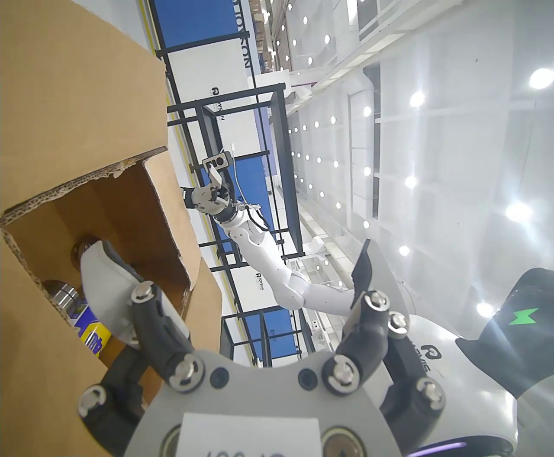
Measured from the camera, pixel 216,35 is 7.6 feet away.
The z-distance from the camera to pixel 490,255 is 11.2 feet.
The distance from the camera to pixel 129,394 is 0.2 feet.
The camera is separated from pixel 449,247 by 13.1 feet.
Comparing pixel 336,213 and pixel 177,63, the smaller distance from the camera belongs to pixel 177,63.
